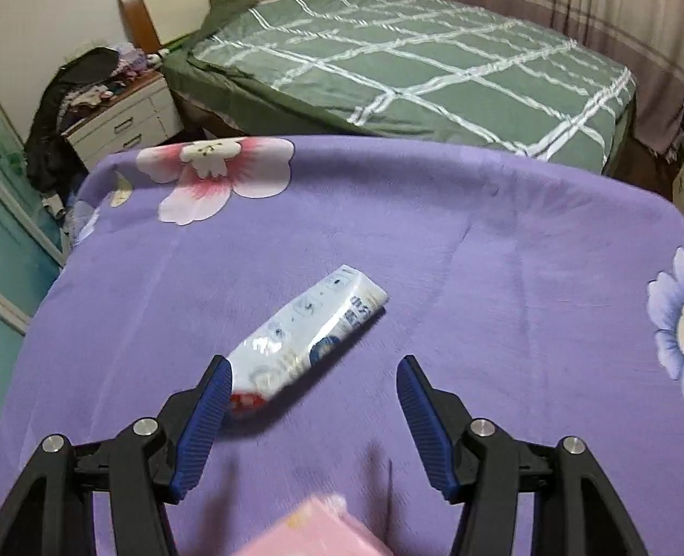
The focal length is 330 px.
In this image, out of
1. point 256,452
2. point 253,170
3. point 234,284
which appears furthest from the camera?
point 253,170

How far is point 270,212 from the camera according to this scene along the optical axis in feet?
0.79

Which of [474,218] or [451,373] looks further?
[474,218]

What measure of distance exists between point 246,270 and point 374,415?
12.3cm

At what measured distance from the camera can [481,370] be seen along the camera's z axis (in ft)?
0.54

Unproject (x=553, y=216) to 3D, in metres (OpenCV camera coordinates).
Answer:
(0.161, -0.046, 0.211)

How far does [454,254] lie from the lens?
0.21m

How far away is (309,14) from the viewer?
1.33 meters

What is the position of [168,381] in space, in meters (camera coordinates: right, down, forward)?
(-0.103, 0.063, 0.172)

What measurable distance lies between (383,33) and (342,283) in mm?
1292

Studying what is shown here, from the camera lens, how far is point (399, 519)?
126 millimetres

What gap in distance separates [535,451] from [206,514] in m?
0.15

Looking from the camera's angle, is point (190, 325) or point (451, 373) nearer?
point (451, 373)

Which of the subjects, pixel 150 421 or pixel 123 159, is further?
pixel 123 159

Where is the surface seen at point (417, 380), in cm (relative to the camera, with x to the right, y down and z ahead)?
(2.5, 3.2, 10.1)

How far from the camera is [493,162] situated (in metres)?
0.22

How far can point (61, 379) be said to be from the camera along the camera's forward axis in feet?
0.56

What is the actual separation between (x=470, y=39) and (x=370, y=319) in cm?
135.3

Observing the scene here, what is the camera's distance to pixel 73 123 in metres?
1.06

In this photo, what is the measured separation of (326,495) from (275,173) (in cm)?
22.7

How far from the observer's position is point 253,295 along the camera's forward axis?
7.98 inches

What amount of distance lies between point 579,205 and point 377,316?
189 millimetres

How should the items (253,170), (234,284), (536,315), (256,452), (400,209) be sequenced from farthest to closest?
(253,170) → (400,209) → (234,284) → (536,315) → (256,452)
